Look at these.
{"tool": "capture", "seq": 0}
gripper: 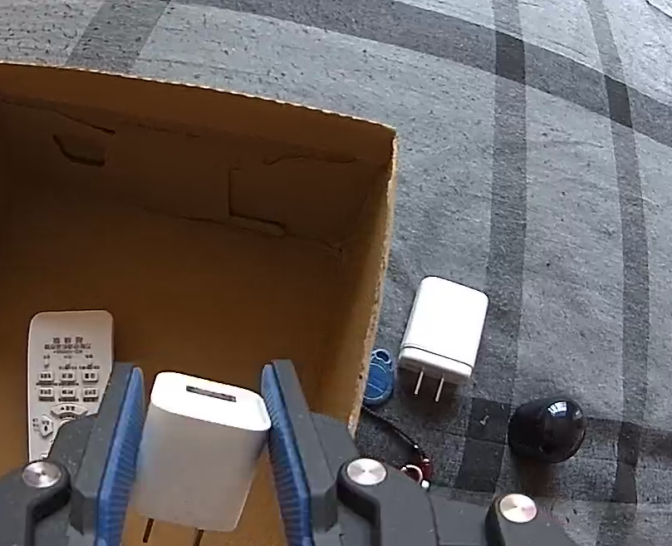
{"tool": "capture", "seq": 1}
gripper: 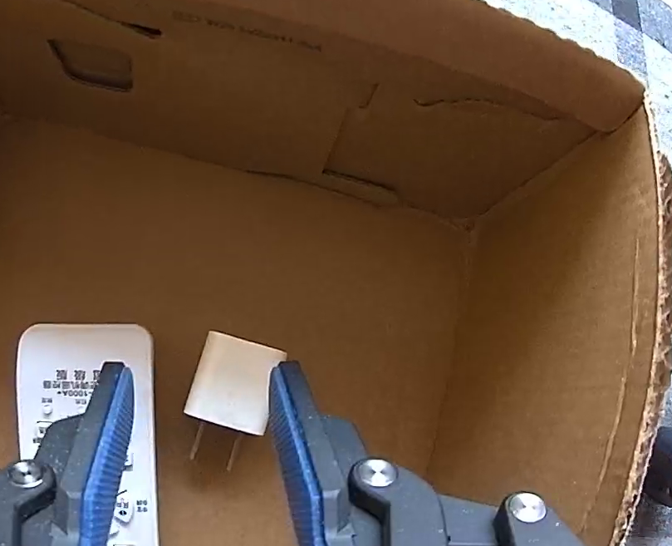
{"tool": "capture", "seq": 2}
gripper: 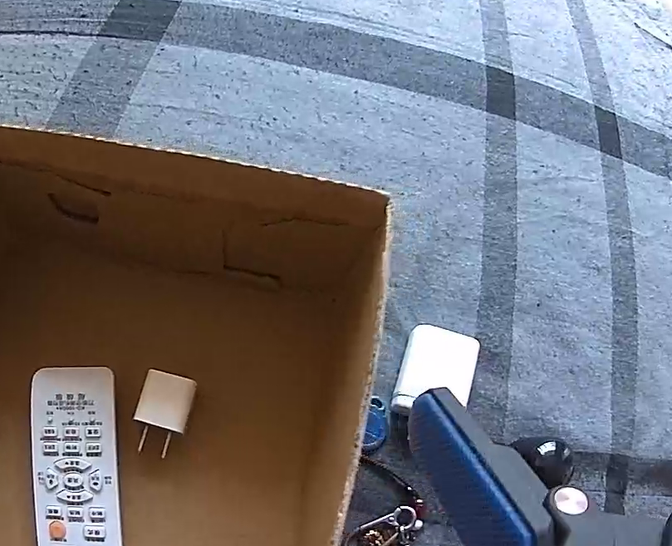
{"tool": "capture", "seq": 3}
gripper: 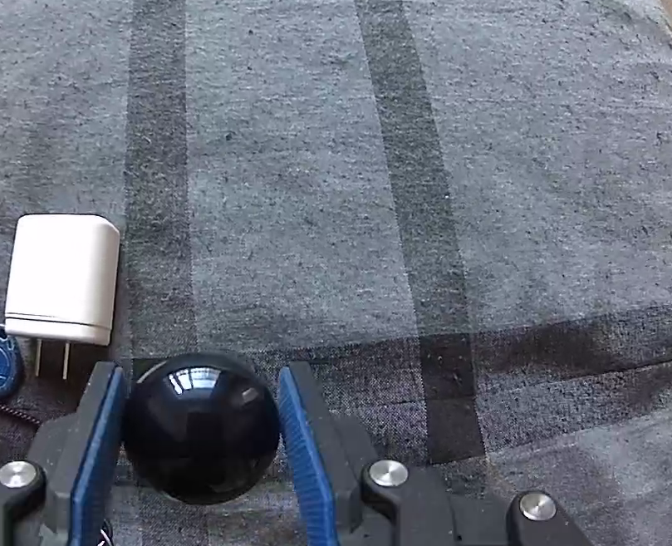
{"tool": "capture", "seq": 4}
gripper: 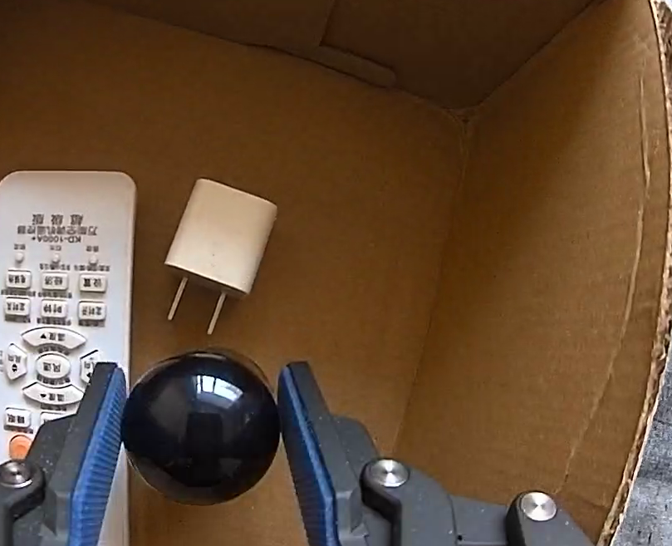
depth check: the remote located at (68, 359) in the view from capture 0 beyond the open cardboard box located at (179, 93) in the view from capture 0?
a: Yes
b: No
a
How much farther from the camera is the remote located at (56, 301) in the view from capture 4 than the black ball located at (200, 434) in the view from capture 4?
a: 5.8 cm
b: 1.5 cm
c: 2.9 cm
c
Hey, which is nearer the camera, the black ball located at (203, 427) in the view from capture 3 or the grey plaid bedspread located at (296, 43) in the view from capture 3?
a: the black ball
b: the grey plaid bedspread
a
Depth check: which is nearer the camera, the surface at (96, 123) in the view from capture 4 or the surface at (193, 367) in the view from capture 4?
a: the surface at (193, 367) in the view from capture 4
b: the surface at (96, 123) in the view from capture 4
a
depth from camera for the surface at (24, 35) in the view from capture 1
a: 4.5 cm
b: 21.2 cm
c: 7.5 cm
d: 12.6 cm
d
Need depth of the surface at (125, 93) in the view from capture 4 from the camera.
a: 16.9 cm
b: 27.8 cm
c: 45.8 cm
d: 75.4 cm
a
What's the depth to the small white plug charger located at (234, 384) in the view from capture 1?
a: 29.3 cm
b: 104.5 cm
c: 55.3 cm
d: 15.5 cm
d
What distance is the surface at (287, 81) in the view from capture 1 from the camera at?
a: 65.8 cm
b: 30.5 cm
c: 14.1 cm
c
